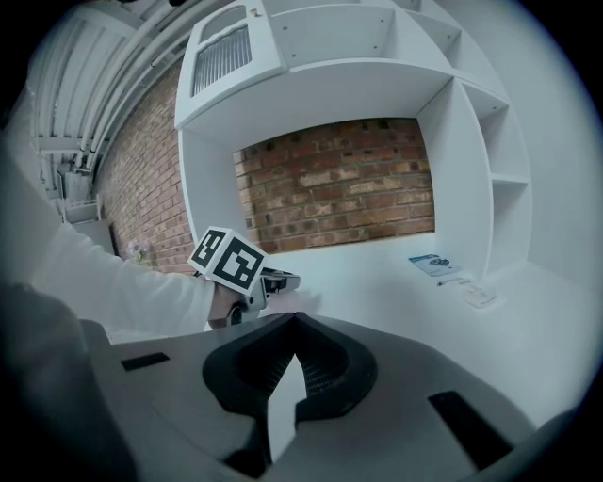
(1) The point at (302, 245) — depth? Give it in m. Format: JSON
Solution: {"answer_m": 0.579}
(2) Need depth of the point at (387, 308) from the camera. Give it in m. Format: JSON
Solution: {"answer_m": 0.264}
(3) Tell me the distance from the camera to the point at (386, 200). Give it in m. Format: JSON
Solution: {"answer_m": 0.481}
